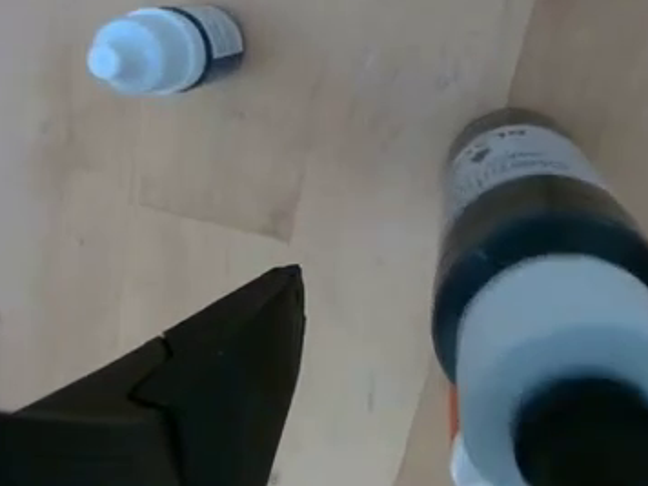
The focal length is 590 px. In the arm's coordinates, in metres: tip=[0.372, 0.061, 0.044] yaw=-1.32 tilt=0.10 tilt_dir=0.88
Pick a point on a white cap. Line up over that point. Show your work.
White cap: pixel (148, 55)
Spot straight below the gripper: (465, 276)
Gap right in the image ≈ -0.060 m
Gap up in the image ≈ 0.040 m
Image right, in the arm's axes = (cos(yaw), sin(yaw)) = (cos(-1.32), sin(-1.32)) = (0.248, -0.969)
Image up, in the arm's axes = (-sin(yaw), cos(yaw)) = (0.969, 0.248)
Move = gap right × image right + gap up × image up = -0.060 × (0.248, -0.969) + 0.040 × (0.969, 0.248) = (0.024, 0.068) m
Goal = tip + move = (0.372, 0.061) + (0.024, 0.068) = (0.396, 0.129) m
Distance to move = √(0.024² + 0.068²) = 0.072 m
Lined up before the move (within 0.02 m)? 0.072 ≥ 0.02, so no
